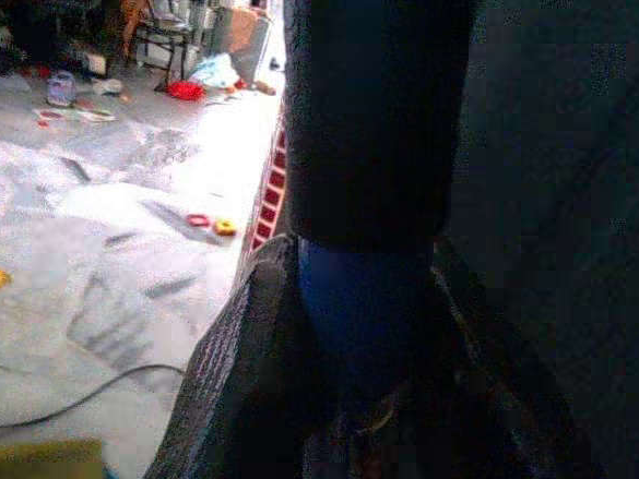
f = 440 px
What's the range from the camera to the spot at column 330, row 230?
approximately 2.4 inches

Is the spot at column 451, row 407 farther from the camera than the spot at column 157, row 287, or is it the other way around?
the spot at column 157, row 287

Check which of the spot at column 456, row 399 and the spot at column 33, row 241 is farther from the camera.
the spot at column 33, row 241

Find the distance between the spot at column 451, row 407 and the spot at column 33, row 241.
approximately 51.9 inches

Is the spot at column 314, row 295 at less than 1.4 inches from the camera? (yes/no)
no

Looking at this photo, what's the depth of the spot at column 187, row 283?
approximately 45.8 inches

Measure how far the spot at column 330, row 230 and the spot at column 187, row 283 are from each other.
approximately 45.8 inches

